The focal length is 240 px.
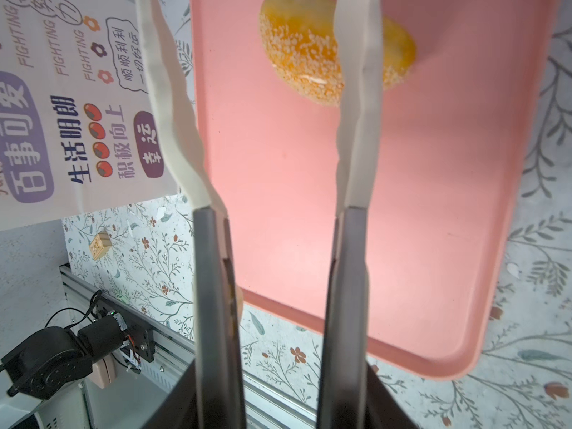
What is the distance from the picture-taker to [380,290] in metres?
0.20

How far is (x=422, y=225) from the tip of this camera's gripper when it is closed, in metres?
0.14

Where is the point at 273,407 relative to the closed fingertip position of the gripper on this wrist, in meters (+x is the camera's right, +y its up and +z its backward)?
(-0.012, -0.178, -0.209)

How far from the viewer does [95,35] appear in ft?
0.76

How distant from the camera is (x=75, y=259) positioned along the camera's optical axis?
0.56 meters

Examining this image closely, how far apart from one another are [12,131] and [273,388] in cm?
34.6

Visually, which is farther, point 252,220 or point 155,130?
point 155,130

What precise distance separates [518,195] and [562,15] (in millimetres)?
92

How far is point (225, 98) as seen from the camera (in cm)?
24.6

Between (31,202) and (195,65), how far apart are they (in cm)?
18.6

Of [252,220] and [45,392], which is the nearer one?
[252,220]

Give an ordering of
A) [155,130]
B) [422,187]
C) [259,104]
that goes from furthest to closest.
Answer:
[155,130] → [259,104] → [422,187]

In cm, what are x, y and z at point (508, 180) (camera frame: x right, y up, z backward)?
(13.4, 2.0, -14.7)

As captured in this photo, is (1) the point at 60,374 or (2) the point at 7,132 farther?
(1) the point at 60,374

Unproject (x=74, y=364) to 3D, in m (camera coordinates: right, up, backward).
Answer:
(-0.334, -0.222, -0.374)

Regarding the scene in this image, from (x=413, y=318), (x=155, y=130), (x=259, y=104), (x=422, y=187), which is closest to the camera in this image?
(x=422, y=187)

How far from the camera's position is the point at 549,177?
0.14 metres

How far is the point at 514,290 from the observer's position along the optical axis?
0.16 m

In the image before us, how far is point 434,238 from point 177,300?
1.154 feet

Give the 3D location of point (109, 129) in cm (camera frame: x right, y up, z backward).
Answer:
(-17.9, 8.1, -23.7)

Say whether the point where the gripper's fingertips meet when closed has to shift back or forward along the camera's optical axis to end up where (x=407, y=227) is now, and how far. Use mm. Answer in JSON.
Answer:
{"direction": "forward", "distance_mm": 90}

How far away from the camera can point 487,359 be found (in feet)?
0.59

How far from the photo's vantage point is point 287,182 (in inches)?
9.02

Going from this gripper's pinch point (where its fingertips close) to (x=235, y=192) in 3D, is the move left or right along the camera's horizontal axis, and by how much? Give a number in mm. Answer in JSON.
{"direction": "left", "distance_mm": 53}

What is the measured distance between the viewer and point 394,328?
0.21m

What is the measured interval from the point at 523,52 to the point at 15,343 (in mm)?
970

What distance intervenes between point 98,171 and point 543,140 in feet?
1.14
